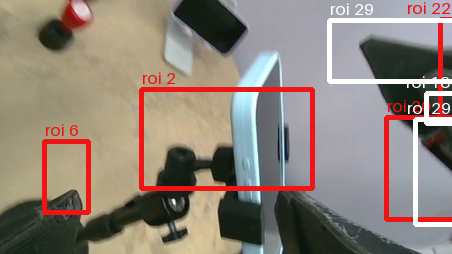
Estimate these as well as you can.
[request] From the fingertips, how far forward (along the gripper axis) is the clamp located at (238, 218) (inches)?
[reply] 0.5
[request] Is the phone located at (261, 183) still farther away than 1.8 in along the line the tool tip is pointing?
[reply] No
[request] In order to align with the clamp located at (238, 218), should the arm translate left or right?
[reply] right
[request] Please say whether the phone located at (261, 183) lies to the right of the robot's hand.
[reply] Yes
